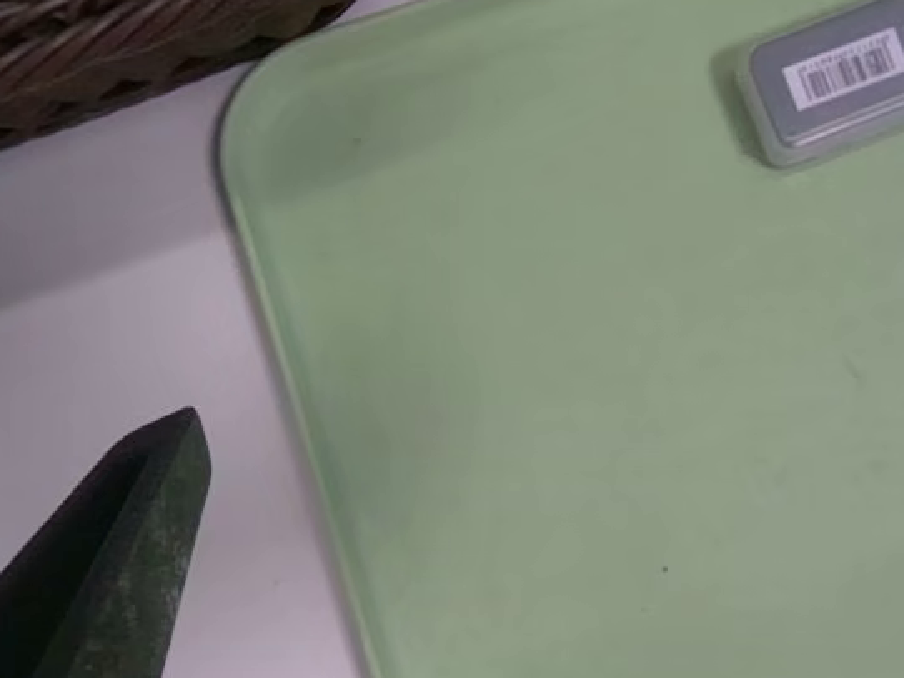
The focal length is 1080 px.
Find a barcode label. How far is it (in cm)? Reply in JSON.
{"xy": [858, 65], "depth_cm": 30.5}
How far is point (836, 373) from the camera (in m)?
0.315
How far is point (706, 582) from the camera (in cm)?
31.3
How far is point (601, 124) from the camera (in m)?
0.325
